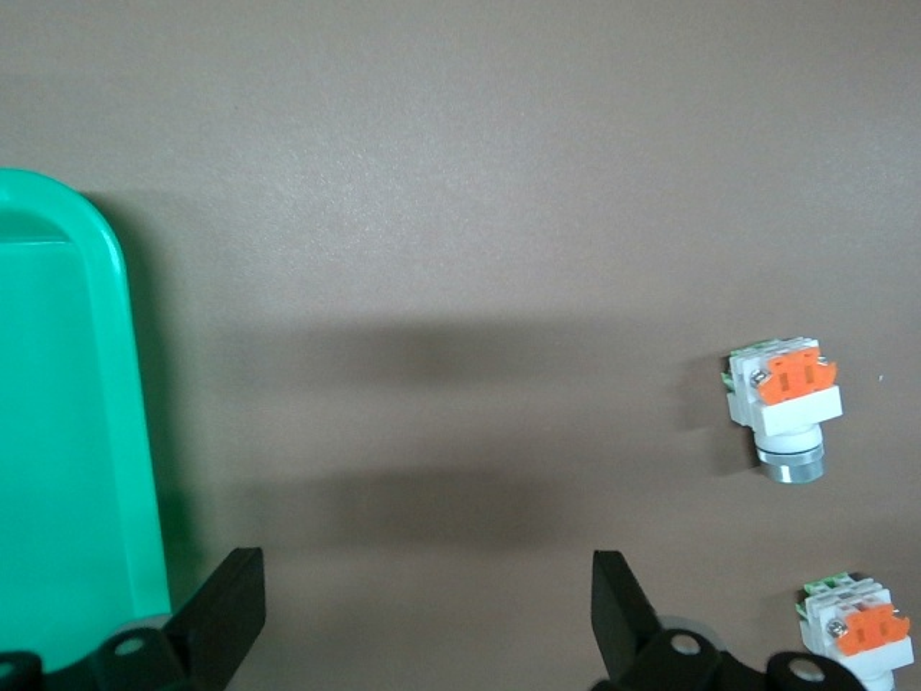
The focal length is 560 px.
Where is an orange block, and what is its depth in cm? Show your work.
Pixel: (797, 373)
Endpoints: (759, 385), (834, 363)
Size in pixels = sqrt((834 - 759)**2 + (385 - 363)**2) = 78 px
Real size ~ 3.6 cm
Depth = focal length * real size / size in pixels = 560 * 3.6 / 78 = 25.8 cm
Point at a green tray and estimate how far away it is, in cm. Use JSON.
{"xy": [81, 546], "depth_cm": 24.4}
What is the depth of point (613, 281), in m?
0.26
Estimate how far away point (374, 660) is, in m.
0.27
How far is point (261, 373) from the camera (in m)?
0.24
